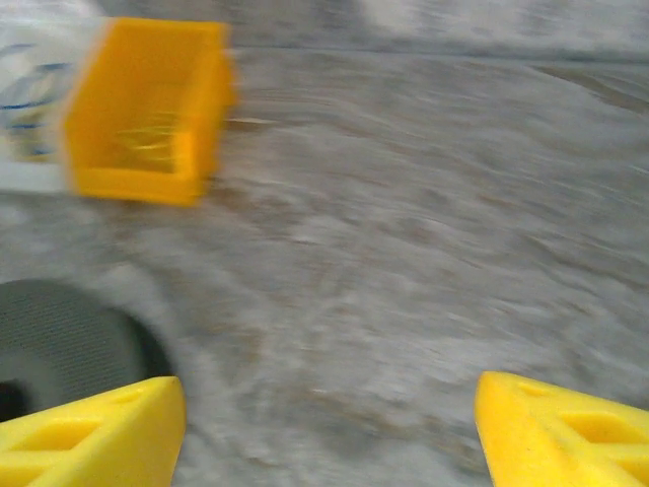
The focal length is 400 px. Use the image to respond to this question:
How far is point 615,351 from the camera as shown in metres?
0.313

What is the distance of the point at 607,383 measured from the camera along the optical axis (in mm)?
304

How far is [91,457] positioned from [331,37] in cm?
51.1

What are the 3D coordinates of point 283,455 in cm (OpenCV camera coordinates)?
(-3.2, 16.0, 29.8)

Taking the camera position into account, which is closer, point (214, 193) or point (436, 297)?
point (436, 297)

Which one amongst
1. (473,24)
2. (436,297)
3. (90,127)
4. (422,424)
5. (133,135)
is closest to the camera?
(422,424)

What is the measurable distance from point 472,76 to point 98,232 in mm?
430

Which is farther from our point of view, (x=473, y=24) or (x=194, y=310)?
(x=473, y=24)

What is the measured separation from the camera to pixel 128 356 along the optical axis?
26.9 centimetres

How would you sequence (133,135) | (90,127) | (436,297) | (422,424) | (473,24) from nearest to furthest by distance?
(422,424) < (436,297) < (90,127) < (133,135) < (473,24)

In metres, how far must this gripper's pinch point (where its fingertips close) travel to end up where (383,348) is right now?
0.242

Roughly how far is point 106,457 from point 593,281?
1.252ft

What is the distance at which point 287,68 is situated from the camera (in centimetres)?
46.4

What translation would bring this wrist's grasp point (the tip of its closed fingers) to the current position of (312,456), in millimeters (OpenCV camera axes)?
(-11, 124, 203)

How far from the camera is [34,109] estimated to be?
1.438 ft

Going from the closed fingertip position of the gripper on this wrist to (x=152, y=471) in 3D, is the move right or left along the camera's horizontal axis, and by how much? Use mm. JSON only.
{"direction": "left", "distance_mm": 36}

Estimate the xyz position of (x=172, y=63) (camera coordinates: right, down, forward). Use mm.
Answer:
(-166, -196, 426)

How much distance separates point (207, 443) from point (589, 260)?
1.167 feet

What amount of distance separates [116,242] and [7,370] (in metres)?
0.144

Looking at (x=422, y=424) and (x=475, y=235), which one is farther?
(x=475, y=235)

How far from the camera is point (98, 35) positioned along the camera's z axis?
39.1 cm

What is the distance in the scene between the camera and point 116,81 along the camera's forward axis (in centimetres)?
39.9

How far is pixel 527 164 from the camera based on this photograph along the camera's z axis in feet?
1.278

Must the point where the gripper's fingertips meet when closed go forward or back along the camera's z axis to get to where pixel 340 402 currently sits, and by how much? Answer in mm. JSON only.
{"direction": "forward", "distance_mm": 217}

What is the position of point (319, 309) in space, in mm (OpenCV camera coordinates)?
(-5, 57, 342)

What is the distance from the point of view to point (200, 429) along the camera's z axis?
30.9 centimetres

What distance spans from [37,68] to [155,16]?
0.492ft
